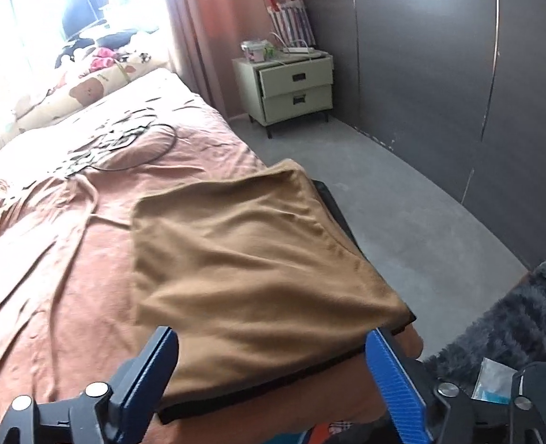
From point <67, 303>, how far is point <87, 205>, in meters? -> 0.302 m
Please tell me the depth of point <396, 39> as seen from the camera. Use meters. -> 1.182 m
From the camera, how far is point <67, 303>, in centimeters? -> 41.3 cm
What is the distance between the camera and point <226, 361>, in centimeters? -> 27.6 cm
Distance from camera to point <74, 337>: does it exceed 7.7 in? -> yes
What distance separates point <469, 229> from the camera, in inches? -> 41.1 in
